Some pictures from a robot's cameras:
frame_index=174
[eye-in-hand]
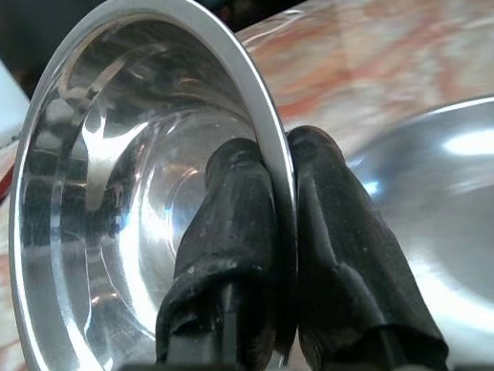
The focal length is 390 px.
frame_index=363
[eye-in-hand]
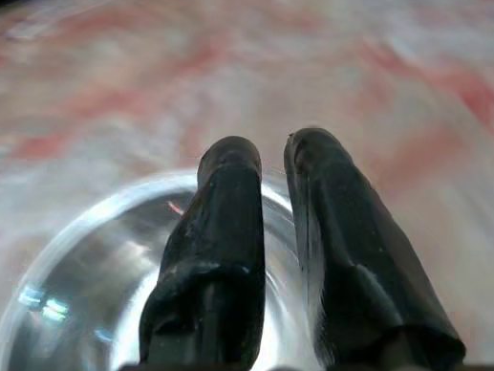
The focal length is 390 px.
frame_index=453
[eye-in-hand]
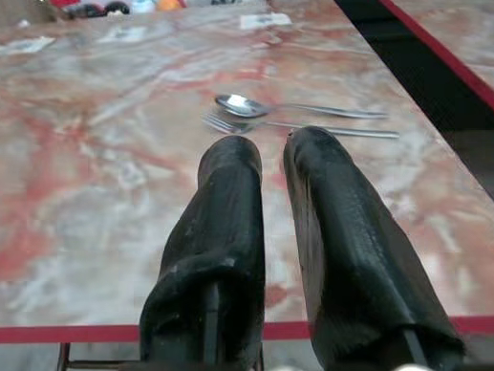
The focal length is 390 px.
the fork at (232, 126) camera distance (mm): 397
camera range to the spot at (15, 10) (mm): 1192
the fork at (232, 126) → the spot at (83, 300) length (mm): 222
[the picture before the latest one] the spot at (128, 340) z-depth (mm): 181
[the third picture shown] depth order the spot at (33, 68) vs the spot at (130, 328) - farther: spot at (33, 68)
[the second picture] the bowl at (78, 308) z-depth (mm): 187
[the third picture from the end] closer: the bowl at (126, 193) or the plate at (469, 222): bowl
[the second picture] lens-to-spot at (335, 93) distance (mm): 301
